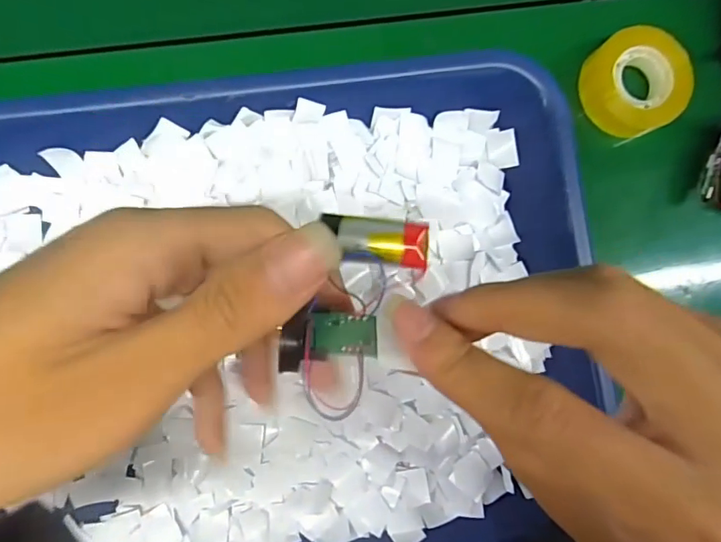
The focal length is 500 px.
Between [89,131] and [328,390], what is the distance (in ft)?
0.564

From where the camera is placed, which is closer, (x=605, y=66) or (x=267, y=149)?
(x=267, y=149)

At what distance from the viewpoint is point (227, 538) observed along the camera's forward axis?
24.4 cm

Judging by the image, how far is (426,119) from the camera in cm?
27.3

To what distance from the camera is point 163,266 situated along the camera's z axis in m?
0.130

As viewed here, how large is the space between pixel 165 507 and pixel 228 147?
181 mm

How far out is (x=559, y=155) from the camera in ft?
0.843

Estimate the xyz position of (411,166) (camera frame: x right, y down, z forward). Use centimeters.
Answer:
(2.7, -5.6, 26.5)

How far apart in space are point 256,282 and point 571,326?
7.7 cm

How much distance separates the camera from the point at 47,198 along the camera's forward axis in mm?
249

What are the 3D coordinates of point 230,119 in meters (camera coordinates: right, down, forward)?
(-0.064, -0.074, 0.244)

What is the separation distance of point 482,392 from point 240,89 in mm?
187

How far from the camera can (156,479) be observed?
248 millimetres

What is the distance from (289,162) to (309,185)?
1.5 cm

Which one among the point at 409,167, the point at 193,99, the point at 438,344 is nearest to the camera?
the point at 438,344

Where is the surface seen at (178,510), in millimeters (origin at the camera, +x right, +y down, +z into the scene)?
(-91, 119, 248)

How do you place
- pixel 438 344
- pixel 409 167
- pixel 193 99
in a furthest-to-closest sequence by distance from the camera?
1. pixel 409 167
2. pixel 193 99
3. pixel 438 344

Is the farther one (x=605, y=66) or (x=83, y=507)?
(x=605, y=66)

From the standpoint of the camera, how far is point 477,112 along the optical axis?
27.5 centimetres

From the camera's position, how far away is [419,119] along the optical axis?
27.3cm

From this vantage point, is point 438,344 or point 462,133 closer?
point 438,344

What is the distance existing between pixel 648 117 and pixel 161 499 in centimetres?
33.5

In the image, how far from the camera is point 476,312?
13.8cm
